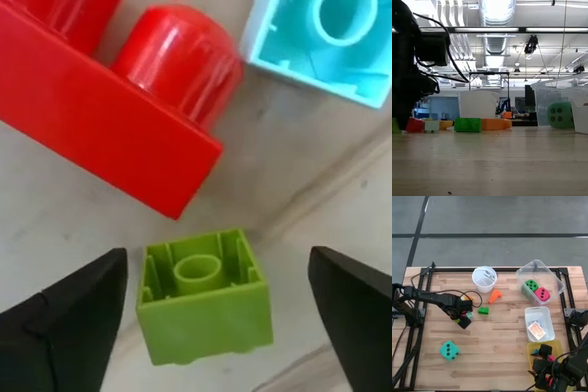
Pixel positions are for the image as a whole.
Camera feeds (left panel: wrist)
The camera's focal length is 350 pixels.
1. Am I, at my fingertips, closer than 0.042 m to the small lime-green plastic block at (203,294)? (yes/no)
yes
